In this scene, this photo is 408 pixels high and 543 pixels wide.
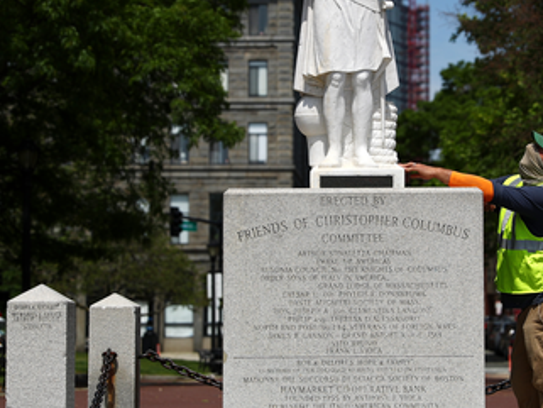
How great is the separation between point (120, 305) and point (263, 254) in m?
2.34

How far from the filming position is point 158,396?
21506 millimetres

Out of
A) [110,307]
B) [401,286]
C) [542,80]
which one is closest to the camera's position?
[401,286]

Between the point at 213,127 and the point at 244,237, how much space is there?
19798mm

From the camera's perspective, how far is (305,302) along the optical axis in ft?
30.0

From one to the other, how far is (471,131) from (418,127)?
67.6 ft

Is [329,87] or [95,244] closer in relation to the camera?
[329,87]

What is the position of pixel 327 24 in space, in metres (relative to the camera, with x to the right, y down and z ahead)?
(0.40, -1.27, 9.96)

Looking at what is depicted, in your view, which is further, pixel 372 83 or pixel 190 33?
pixel 190 33

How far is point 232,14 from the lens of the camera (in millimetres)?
32024

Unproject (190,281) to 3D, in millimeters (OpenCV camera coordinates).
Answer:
(-3458, 3322, 60418)

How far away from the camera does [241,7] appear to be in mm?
32229

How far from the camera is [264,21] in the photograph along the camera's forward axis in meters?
68.7

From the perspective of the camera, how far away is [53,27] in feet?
81.9

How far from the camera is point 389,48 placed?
10.3m

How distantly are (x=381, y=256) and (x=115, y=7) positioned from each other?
1789cm

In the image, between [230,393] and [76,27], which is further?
[76,27]

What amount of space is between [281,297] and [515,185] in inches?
72.1

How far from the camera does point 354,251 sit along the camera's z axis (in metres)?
9.15

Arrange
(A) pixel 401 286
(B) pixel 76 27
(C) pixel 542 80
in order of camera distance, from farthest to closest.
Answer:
(C) pixel 542 80 > (B) pixel 76 27 > (A) pixel 401 286

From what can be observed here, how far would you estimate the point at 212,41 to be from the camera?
29.0 m

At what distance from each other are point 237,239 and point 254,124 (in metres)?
60.4

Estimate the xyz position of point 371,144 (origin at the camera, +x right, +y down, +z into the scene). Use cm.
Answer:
(72, -43, 1007)
